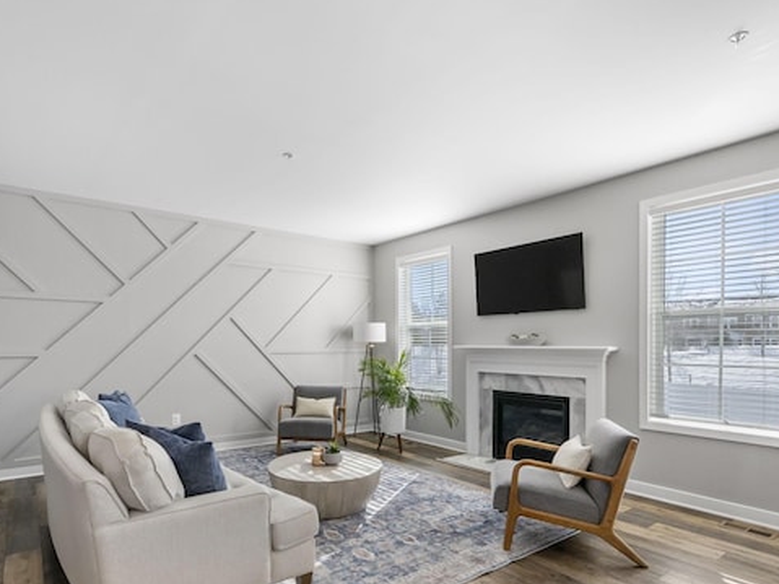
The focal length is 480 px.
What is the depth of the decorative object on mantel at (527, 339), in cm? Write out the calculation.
Edges: (508, 339), (546, 339)
Physical size ≈ 37.3 cm
Size in the image = 546 − 508 = 38 px
Distance from the camera = focal length × physical size ÷ size in the image = 480 × 37.3 ÷ 38 = 471.2 cm
